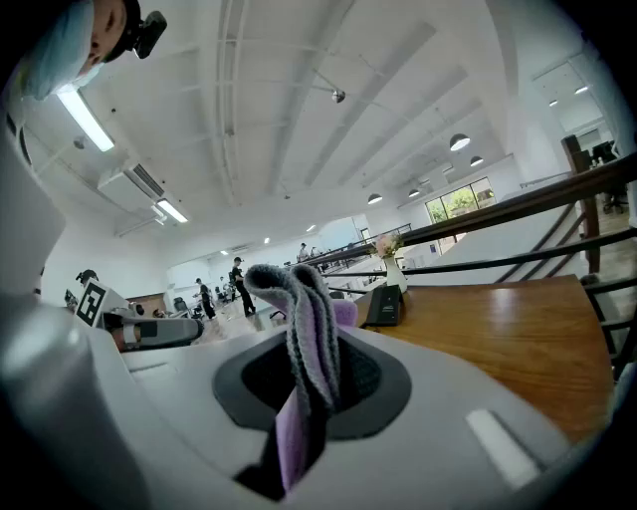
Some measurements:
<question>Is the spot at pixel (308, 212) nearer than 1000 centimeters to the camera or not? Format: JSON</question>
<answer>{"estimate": true}</answer>
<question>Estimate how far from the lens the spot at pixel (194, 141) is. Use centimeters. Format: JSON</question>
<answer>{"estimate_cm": 225.4}</answer>
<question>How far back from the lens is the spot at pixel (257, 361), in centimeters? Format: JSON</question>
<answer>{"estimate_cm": 6.0}</answer>
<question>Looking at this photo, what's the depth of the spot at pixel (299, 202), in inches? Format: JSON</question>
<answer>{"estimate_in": 234.4}</answer>
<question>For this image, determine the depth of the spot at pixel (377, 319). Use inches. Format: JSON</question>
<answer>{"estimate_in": 26.3}</answer>
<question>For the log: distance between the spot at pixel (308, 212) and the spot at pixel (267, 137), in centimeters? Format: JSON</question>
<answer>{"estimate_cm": 333.1}</answer>
